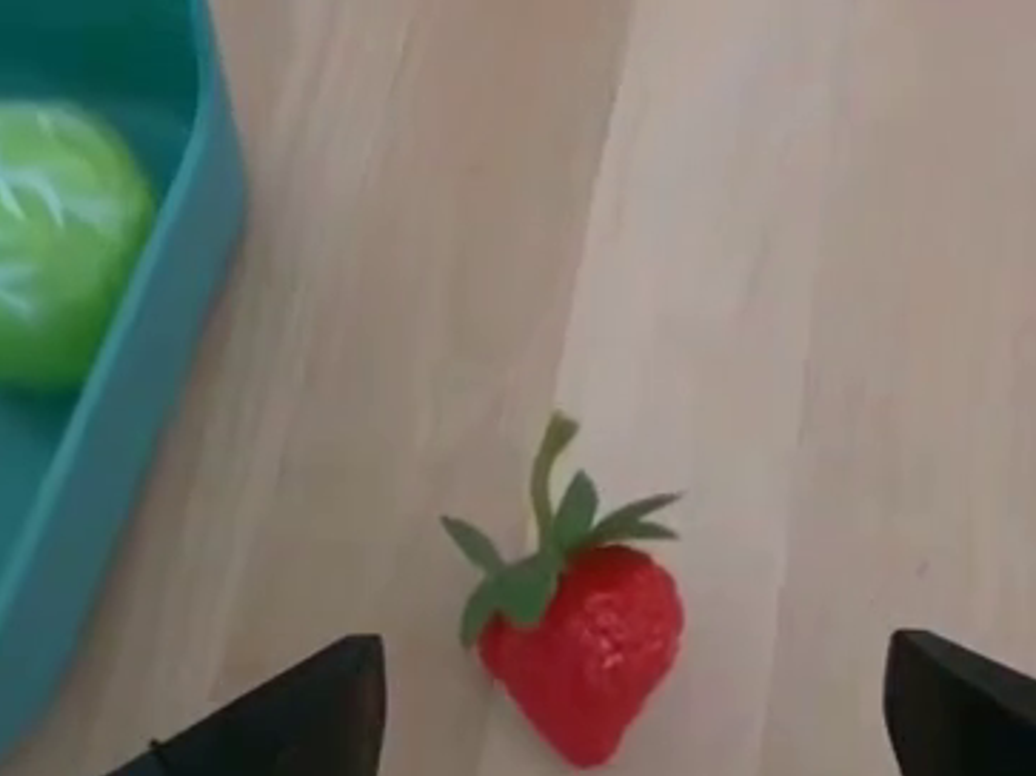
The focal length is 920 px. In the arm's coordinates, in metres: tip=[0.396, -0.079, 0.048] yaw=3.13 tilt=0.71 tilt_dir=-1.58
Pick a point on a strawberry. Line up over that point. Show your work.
Strawberry: pixel (575, 611)
Spot straight below the gripper: (615, 704)
Offset right in the picture ≈ -0.005 m
Offset up in the picture ≈ 0.012 m
Picture right, in the arm's axes = (cos(yaw), sin(yaw)) = (cos(3.13), sin(3.13)) = (-1.000, 0.012)
Picture up, in the arm's axes = (-sin(yaw), cos(yaw)) = (-0.012, -1.000)
Move = offset right * picture right + offset up * picture up = -0.005 * (-1.000, 0.012) + 0.012 * (-0.012, -1.000) = (0.005, -0.012) m
Goal = tip + move = (0.396, -0.079) + (0.005, -0.012) = (0.401, -0.091) m
Distance to move = sqrt(0.005^2 + (-0.012)^2) = 0.013 m
Lined up to begin with (within 0.02 m)? 0.013 < 0.02, so yes
